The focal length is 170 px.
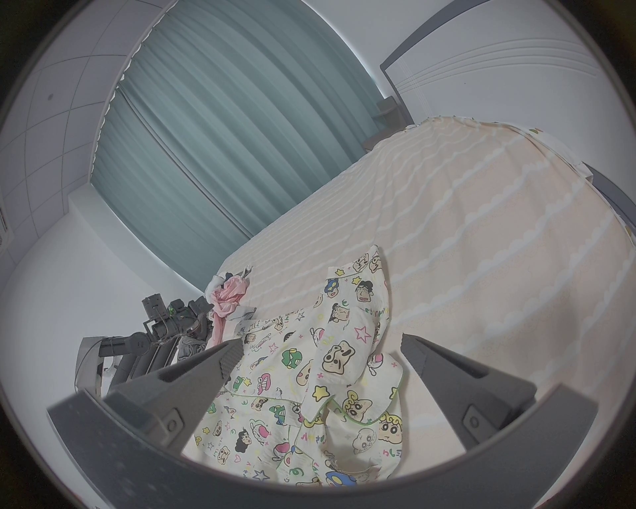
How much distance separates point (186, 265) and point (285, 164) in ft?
6.563

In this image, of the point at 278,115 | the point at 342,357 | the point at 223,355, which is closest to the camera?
the point at 223,355

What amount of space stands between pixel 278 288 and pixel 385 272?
1.225ft

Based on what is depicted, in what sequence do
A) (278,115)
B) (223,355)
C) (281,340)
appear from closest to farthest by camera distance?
(223,355)
(281,340)
(278,115)

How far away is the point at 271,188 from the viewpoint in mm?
1447

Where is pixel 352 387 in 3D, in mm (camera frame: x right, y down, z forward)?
(50, 189, 203)

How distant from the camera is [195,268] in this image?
209.2 cm

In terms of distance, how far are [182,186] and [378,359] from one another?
2076mm

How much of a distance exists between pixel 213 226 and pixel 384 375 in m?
1.988

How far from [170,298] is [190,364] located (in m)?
2.955

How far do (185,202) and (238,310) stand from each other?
5.264 feet

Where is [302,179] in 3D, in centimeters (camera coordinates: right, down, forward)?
(-13.1, -64.4, 139.8)

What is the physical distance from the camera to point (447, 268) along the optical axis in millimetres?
230

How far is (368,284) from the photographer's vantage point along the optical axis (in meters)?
0.334

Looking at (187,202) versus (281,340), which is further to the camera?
(187,202)

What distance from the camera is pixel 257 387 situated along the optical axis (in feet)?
1.048

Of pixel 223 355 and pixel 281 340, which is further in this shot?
pixel 281 340

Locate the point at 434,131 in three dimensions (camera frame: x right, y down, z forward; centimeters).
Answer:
(38.7, -40.7, 41.6)

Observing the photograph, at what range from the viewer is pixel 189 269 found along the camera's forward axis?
6.938 ft

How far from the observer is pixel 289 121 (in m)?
1.106

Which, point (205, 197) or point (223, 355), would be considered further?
point (205, 197)

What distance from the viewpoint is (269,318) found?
1.580 feet

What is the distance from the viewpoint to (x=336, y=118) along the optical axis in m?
1.131
